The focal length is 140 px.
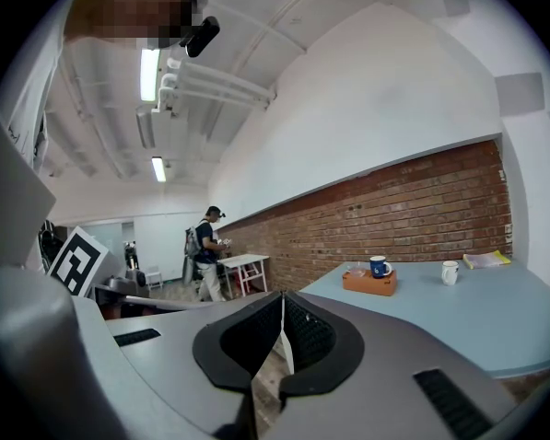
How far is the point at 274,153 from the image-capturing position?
155.0 centimetres

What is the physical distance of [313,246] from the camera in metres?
1.344

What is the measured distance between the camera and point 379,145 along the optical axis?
0.687 meters

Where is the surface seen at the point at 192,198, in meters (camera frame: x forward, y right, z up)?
(4.293, -2.762, 0.732)

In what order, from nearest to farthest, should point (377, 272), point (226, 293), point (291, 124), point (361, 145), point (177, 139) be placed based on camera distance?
point (377, 272) → point (361, 145) → point (291, 124) → point (177, 139) → point (226, 293)

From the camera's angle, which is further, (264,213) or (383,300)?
(264,213)

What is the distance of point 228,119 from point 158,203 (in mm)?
3408

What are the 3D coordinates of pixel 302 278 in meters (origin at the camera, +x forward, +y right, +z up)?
(1.485, 0.309, -0.663)

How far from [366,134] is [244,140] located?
198.1 cm

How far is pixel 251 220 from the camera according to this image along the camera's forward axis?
238.4 centimetres

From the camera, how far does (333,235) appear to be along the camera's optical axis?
1164 millimetres

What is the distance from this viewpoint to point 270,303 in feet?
0.291

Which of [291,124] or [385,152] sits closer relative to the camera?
[385,152]

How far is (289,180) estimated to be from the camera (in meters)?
1.370

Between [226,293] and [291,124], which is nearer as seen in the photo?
[291,124]

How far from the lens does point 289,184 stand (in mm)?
1374

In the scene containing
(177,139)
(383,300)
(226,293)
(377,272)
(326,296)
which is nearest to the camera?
(383,300)

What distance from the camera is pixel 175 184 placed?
404.6 centimetres

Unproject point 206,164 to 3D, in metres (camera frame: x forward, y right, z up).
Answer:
(3.512, -1.870, 1.528)

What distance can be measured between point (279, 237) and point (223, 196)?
206.7 cm

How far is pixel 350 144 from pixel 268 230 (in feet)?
4.786

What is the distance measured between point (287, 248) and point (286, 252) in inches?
2.96

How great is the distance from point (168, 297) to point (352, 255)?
3.544 m
